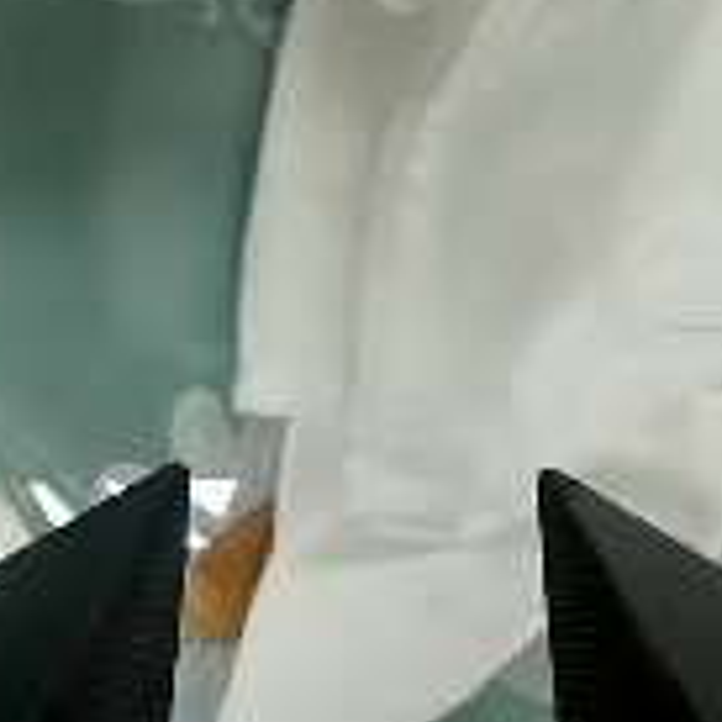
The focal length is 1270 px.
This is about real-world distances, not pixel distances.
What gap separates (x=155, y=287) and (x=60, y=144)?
35mm

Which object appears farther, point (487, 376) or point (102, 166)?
point (487, 376)

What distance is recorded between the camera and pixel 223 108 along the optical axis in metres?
0.216

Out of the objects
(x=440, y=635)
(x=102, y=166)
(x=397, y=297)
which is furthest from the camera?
(x=440, y=635)

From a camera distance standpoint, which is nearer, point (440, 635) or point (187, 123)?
point (187, 123)

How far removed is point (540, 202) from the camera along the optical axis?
0.289 metres

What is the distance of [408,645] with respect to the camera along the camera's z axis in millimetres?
342

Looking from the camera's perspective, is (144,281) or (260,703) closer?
(144,281)

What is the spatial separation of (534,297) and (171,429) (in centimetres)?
10.2

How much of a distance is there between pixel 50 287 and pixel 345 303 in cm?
7.1

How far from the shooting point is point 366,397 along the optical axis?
0.920 ft

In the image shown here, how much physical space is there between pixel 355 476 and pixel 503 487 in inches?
2.30

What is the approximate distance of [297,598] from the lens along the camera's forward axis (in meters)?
0.297

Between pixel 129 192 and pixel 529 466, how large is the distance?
16.1 centimetres

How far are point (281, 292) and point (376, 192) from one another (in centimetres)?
2.8

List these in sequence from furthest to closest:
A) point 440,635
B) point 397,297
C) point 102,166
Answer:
point 440,635, point 397,297, point 102,166

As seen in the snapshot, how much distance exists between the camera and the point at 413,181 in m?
0.258

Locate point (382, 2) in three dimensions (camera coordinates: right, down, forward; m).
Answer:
(0.004, -0.066, 0.229)

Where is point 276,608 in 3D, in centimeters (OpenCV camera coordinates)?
(-1.9, 5.7, 29.3)

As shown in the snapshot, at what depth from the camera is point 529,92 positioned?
268mm

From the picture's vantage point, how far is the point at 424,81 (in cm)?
24.7

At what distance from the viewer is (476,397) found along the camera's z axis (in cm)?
30.7

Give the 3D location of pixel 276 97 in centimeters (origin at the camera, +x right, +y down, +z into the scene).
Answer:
(-1.5, -4.7, 22.3)
